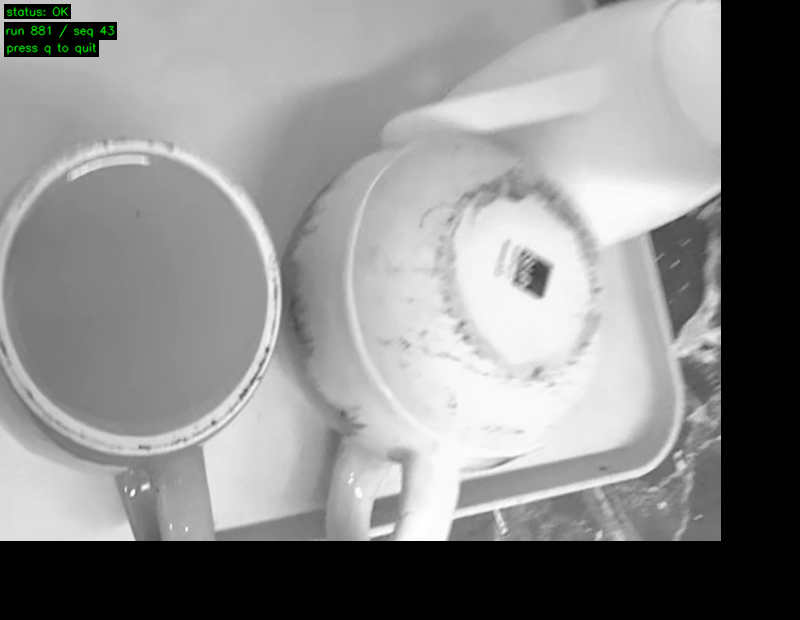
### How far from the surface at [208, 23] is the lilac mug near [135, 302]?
149 mm.

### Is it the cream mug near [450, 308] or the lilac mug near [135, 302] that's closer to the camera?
The lilac mug.

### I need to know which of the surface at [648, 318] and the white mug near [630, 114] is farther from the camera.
The surface at [648, 318].

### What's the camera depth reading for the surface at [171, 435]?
177 mm.

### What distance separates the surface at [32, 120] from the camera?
250 mm.

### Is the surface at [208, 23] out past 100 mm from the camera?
Yes.

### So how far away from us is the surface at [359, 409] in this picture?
233 mm.

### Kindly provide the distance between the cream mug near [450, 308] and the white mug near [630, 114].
88 mm.

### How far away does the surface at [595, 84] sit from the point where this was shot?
255 mm.

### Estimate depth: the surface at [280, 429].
280 mm.

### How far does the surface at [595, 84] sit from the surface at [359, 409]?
122 mm.

